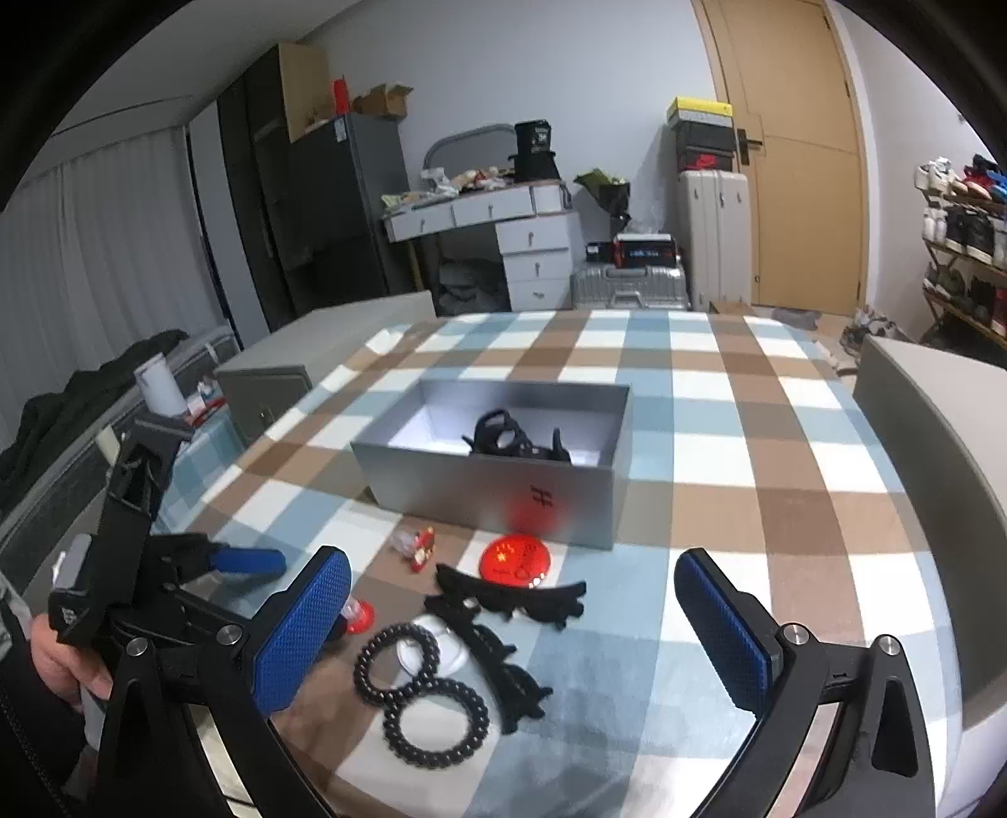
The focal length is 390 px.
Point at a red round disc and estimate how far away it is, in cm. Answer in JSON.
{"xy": [515, 560], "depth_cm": 22.3}
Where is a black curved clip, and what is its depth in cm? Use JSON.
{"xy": [551, 606], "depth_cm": 18.9}
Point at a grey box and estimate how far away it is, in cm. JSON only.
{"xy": [414, 458], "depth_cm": 23.8}
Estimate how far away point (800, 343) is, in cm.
42.0
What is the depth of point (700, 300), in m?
1.477
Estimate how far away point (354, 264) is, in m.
1.911
